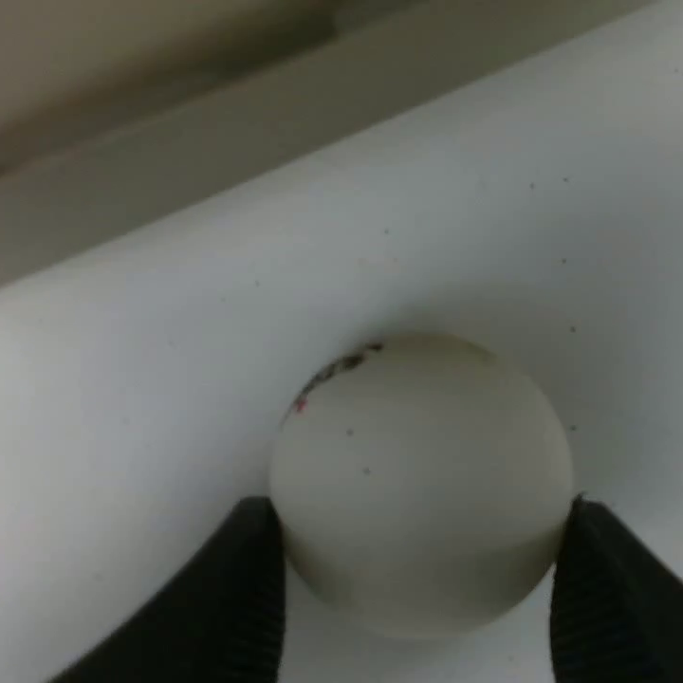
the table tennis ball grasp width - 39 millimetres
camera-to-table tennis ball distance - 105 millimetres
